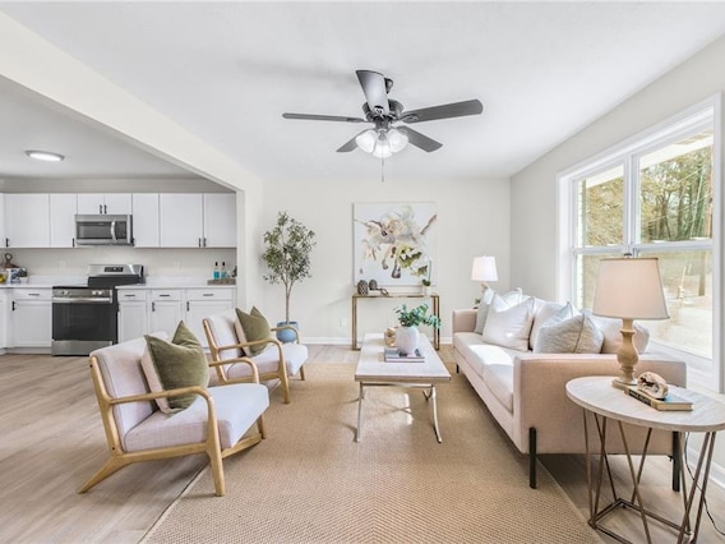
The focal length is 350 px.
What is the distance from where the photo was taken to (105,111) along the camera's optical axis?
250 centimetres

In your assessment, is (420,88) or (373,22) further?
(420,88)

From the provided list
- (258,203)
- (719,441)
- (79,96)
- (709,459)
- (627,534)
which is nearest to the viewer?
(709,459)

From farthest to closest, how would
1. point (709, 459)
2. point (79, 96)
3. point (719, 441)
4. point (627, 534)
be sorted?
point (79, 96), point (719, 441), point (627, 534), point (709, 459)

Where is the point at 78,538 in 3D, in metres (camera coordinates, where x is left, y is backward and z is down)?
(1.29, -1.68, 1.22)

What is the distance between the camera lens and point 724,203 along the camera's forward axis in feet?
6.24

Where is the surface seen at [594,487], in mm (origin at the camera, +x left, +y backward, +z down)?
(-1312, -1945, 1213)

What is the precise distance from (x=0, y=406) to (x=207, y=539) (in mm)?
2977

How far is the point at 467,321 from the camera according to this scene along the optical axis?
4.05 m

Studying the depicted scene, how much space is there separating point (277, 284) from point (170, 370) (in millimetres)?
3386

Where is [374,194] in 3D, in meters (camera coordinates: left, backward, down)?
(-0.20, -5.34, -1.17)

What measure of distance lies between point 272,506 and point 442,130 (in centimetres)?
319

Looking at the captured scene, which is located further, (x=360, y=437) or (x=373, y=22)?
(x=360, y=437)

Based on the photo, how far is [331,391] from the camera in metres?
3.45

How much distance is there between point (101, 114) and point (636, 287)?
11.1ft

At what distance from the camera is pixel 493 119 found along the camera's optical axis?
3.06 m

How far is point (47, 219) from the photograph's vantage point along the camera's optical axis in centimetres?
535

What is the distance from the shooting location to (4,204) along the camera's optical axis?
5.36 meters

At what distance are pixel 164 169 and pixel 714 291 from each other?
5712mm

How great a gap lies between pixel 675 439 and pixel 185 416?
106 inches

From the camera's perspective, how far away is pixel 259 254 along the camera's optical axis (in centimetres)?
531

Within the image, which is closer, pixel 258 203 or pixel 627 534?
pixel 627 534

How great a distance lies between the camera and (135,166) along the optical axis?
4784 millimetres
